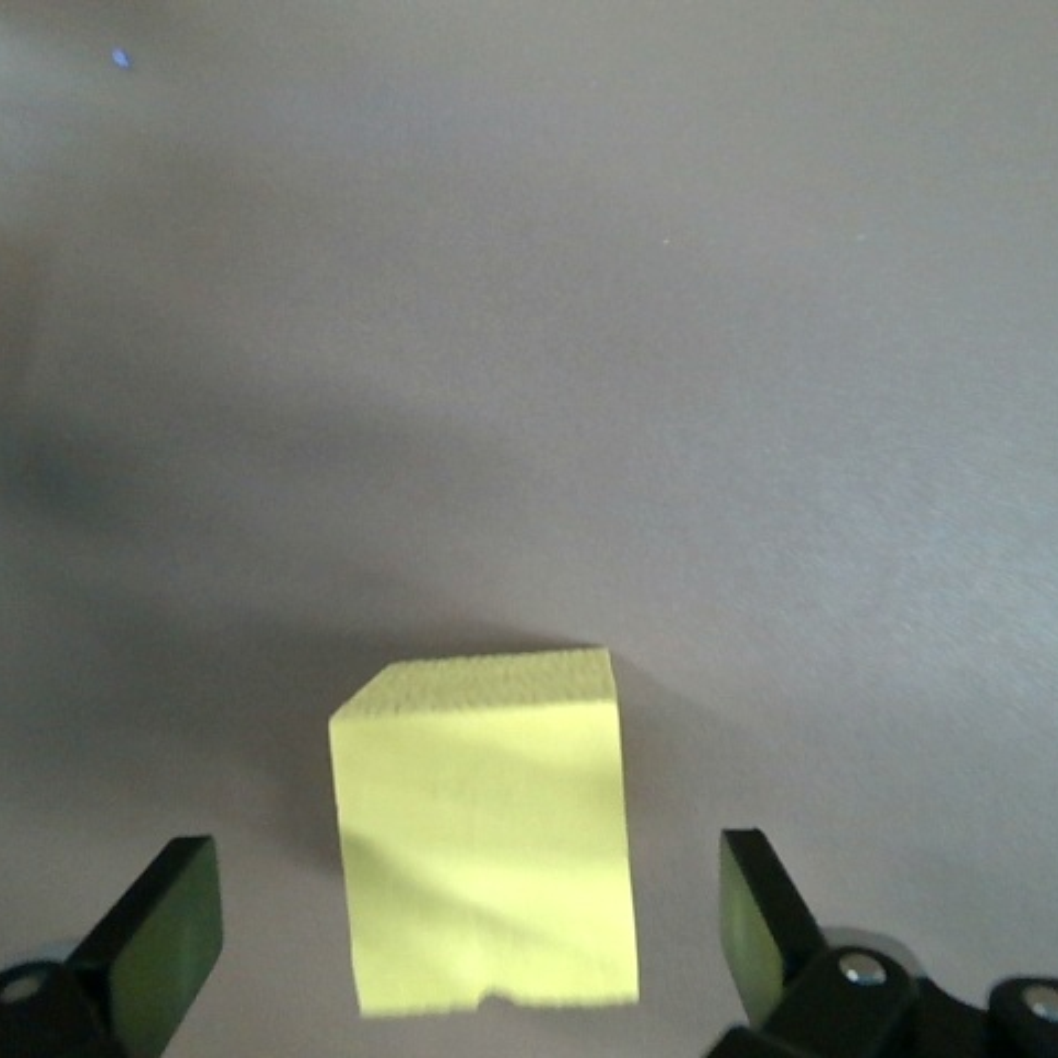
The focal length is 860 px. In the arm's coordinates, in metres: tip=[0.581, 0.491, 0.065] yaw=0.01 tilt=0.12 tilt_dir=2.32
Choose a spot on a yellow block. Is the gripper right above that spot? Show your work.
Yellow block: pixel (486, 829)
Going straight down, the gripper lands at: (477, 826)
Error right in the picture: about 0.001 m
Error up in the picture: about -0.001 m
Picture right, in the arm's axes = (cos(yaw), sin(yaw)) = (cos(0.01), sin(0.01)) = (1.000, 0.010)
Picture up, in the arm's axes = (-sin(yaw), cos(yaw)) = (-0.010, 1.000)
Move = error right * picture right + error up * picture up = 0.001 * (1.000, 0.010) + (-0.001) * (-0.010, 1.000) = (0.001, -0.001) m
New position = tip + move = (0.581, 0.491) + (0.001, -0.001) = (0.582, 0.490) m
Length of the move = sqrt(0.001^2 + (-0.001)^2) = 0.001 m
Lined up (within 0.02 m)? 0.001 < 0.02, so yes
